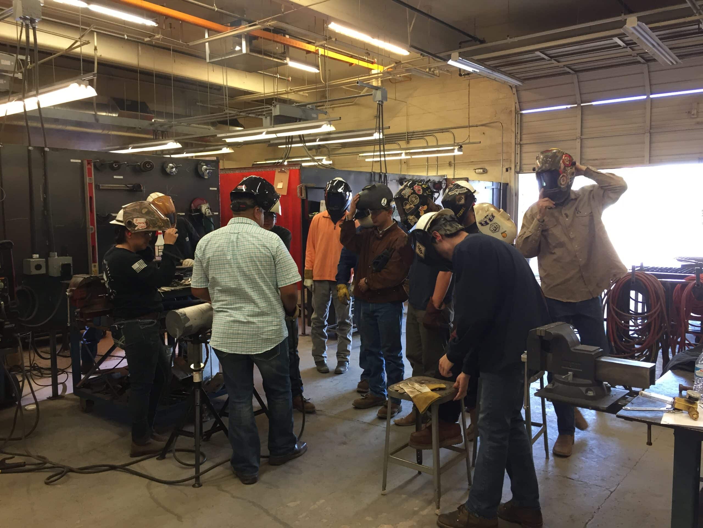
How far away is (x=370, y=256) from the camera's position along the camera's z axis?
13.1 ft

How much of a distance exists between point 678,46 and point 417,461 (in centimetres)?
760

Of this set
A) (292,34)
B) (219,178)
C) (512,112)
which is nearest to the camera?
(219,178)

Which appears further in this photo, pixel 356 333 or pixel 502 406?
pixel 356 333

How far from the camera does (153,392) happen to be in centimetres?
369

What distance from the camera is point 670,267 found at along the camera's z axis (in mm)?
6141

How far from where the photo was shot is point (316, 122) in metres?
6.70

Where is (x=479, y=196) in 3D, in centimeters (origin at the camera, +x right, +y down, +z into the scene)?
(232, -123, 962)

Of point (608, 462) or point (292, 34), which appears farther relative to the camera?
point (292, 34)

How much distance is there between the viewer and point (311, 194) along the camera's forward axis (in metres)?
6.75

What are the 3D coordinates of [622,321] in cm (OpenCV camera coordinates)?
(262, 56, 511)

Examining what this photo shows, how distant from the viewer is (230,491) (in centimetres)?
299

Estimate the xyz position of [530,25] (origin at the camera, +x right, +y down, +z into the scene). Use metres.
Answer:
(3.04, -4.03, 8.95)

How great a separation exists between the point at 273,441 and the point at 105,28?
7.70 metres

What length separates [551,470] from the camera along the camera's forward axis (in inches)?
125

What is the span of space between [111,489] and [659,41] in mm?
7741

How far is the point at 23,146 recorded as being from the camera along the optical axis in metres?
5.02

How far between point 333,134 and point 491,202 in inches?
138

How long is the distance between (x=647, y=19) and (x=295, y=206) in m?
5.26

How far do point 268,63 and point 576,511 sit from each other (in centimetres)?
980

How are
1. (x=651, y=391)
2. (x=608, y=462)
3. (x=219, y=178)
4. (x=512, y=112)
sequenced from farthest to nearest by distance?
(x=512, y=112) → (x=219, y=178) → (x=608, y=462) → (x=651, y=391)

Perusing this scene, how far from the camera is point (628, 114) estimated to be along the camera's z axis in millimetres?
9305

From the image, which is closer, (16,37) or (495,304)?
(495,304)
